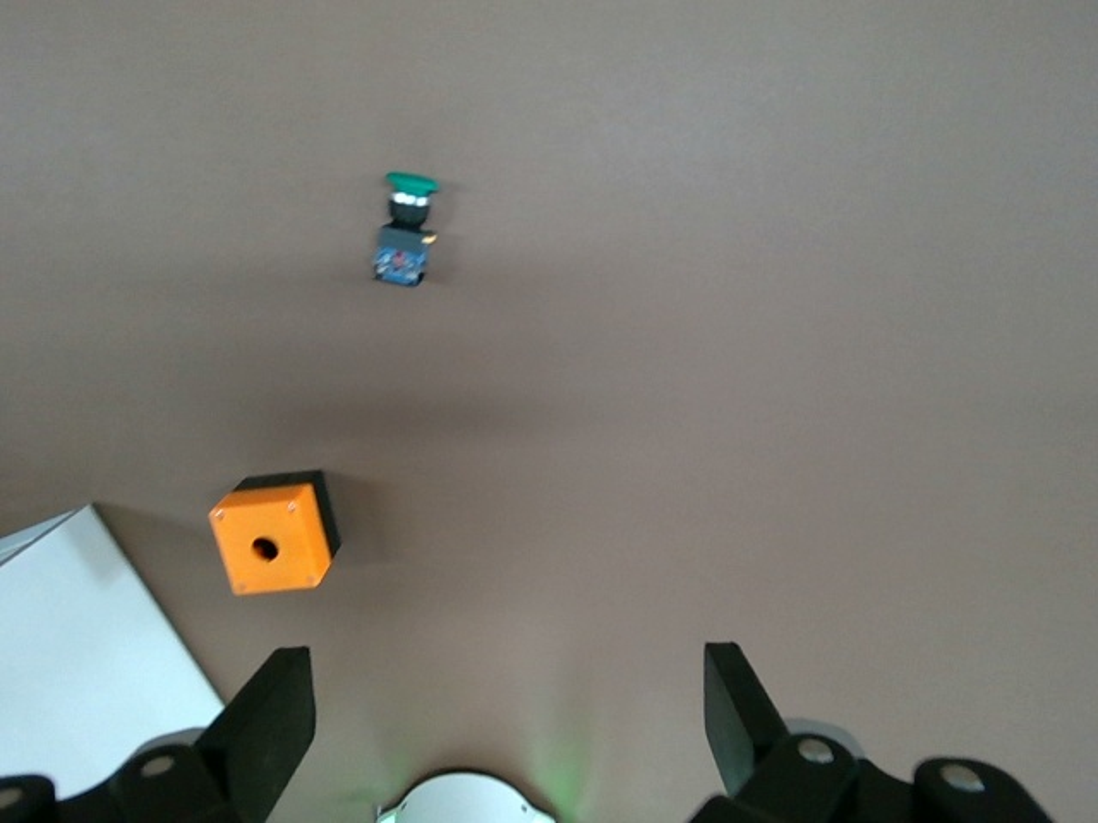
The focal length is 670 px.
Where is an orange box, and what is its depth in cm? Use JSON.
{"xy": [271, 523], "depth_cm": 52.1}
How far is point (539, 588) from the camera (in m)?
0.613
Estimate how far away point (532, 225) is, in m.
0.509
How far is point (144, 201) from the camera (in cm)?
50.3
